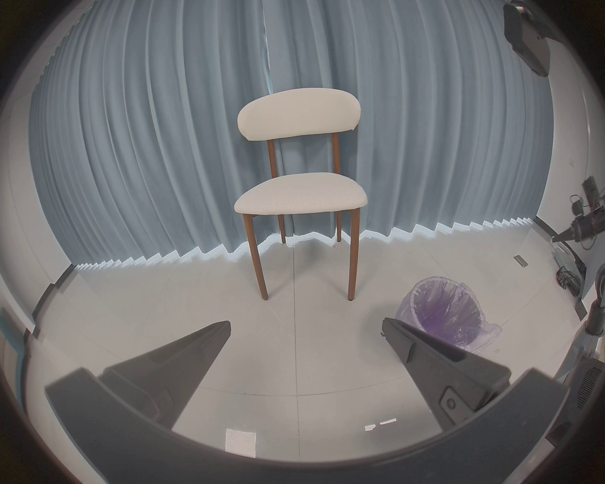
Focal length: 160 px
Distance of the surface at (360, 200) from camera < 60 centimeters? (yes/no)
Yes.
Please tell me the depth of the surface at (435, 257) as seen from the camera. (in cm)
78.7 centimeters.
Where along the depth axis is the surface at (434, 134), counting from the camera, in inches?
26.0 inches.
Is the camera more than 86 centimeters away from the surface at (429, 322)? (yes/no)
No.
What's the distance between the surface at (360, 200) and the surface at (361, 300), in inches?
17.3 inches.
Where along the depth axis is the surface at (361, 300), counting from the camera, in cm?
65.3 centimeters.
